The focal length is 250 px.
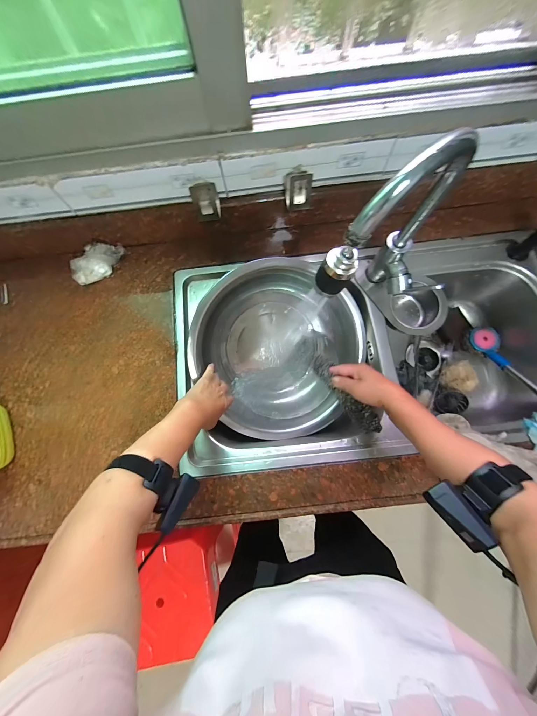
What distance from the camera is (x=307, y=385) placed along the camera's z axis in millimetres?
625

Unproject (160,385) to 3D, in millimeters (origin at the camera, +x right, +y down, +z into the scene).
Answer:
(-215, 54, 505)

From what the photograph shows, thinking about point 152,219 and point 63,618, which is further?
point 152,219

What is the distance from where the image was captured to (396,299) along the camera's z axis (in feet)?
2.007

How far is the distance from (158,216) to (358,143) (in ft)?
1.266

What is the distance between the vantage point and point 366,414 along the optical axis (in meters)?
0.436

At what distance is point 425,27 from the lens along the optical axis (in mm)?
373

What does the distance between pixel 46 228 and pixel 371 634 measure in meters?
0.785

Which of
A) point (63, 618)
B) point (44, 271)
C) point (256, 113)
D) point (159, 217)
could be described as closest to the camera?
point (63, 618)

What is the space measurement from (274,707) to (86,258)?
0.683 m

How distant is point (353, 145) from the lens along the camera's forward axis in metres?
0.429

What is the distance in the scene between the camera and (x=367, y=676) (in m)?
0.180

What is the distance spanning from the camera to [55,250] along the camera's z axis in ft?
1.823

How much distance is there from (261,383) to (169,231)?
1.306ft

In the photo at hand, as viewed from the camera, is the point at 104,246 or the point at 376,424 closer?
the point at 376,424

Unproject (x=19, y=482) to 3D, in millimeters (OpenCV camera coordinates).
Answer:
(-462, 232, 471)

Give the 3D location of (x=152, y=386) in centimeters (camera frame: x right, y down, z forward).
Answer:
(-23.0, 5.7, 50.5)

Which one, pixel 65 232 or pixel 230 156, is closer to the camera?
pixel 230 156

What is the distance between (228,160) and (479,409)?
0.754 meters

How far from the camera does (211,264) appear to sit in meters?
0.562

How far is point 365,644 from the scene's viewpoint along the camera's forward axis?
0.643 ft

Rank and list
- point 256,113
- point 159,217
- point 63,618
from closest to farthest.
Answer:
point 63,618, point 256,113, point 159,217

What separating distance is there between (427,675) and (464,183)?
2.344 ft
